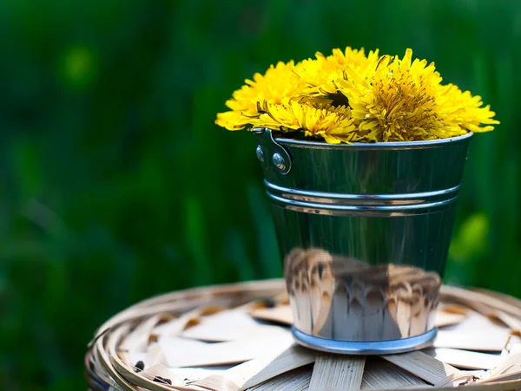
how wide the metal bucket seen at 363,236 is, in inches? 3.2 in.
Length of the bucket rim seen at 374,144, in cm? 7.4 cm.
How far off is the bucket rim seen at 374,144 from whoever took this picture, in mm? 391 mm.
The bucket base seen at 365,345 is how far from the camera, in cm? 41.8 cm.
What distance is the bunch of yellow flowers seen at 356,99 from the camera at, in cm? 39.2 cm.
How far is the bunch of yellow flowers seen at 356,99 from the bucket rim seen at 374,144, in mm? 18 mm.
